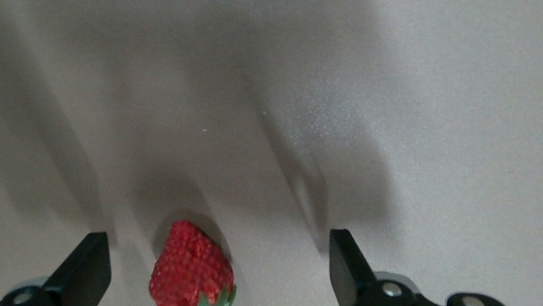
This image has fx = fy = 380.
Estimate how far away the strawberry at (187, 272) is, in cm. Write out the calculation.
Actual size: about 3.1 cm
Edges: (150, 292), (223, 254)
Size in pixels = sqrt((223 - 150)^2 + (292 - 254)^2) = 82 px
Distance = focal length * actual size / size in pixels = 380 * 3.1 / 82 = 14.4 cm
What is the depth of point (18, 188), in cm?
16.1
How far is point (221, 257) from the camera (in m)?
0.151
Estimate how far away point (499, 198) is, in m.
0.149
